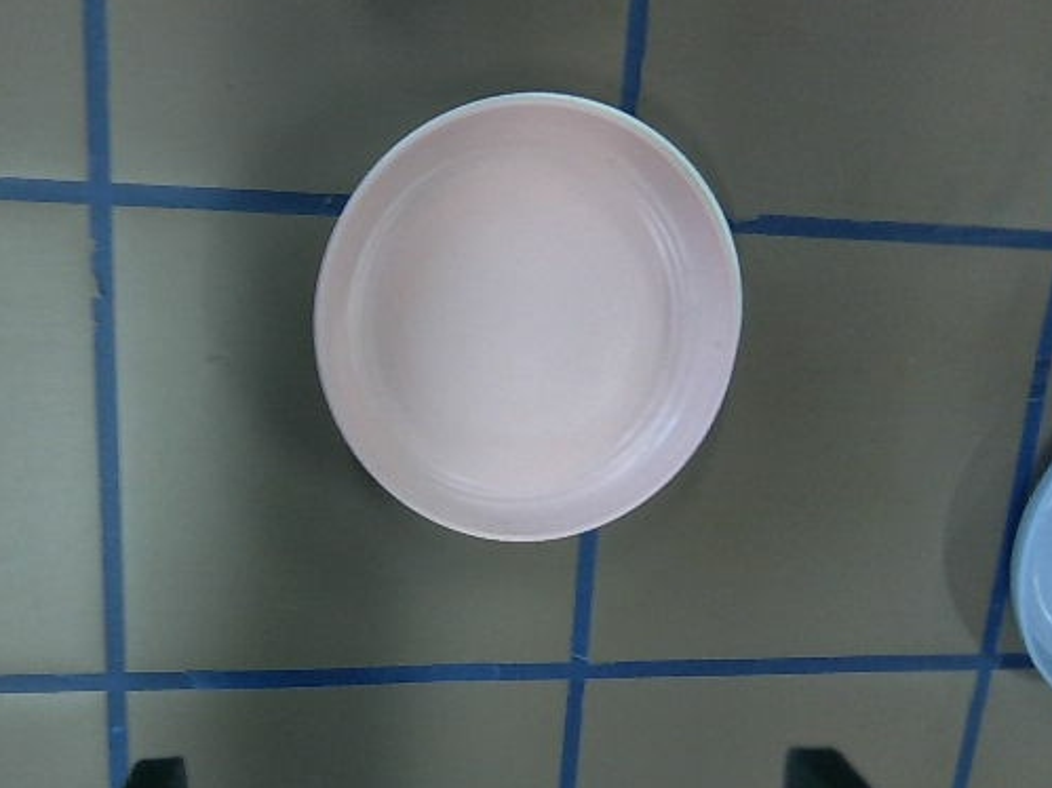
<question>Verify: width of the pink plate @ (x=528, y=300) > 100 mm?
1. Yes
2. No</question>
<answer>1.</answer>
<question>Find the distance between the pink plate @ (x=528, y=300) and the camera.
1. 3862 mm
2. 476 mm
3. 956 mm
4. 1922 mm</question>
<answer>2.</answer>
